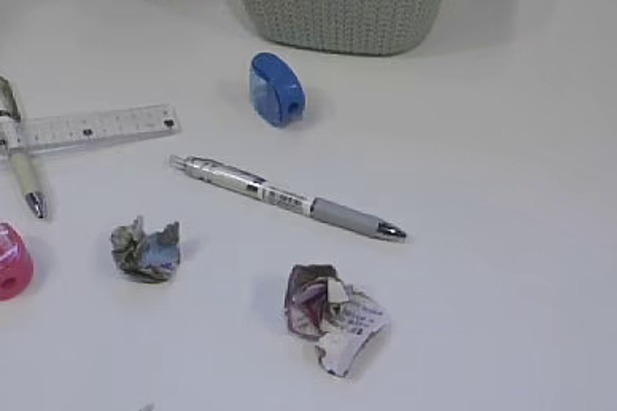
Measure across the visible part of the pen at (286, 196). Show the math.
Actual size ≈ 15.0 cm
Edges: (170, 157), (405, 238)
Apparent size = √((405 - 170)² + (238 - 157)²) = 249 px
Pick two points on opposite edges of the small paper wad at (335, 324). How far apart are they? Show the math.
Actual size ≈ 4.7 cm
Edges: (288, 286), (363, 346)
Apparent size = √((363 - 288)² + (346 - 286)²) = 96 px
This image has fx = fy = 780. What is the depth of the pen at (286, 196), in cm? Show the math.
Depth = focal length × actual size / apparent size = 780 × 15.0 / 249 = 47.0 cm
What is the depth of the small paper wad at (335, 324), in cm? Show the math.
Depth = focal length × actual size / apparent size = 780 × 4.7 / 96 = 38.2 cm
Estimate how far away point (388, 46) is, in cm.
53.2
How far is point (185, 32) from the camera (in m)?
0.557
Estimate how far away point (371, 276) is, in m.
0.421
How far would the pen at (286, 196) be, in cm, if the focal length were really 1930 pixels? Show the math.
Depth = focal length × actual size / apparent size = 1930 × 15.0 / 249 = 116.3 cm
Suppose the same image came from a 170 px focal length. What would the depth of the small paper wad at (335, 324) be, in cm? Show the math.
Depth = focal length × actual size / apparent size = 170 × 4.7 / 96 = 8.3 cm
